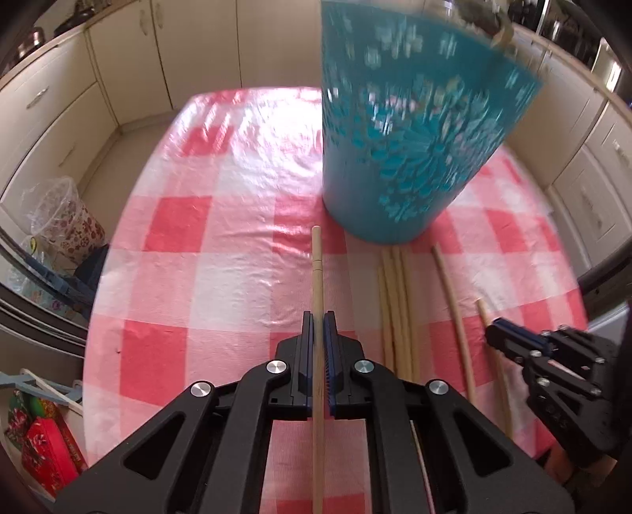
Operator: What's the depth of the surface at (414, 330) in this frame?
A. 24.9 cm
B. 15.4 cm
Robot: B
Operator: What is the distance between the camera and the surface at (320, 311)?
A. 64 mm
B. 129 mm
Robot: B
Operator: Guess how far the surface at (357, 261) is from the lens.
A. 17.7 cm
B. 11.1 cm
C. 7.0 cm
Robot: A
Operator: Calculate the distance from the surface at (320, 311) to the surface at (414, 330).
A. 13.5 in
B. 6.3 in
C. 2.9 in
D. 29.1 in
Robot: C
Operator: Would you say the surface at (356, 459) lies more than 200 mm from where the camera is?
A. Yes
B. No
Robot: B
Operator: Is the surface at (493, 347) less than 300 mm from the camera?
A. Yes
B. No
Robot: A
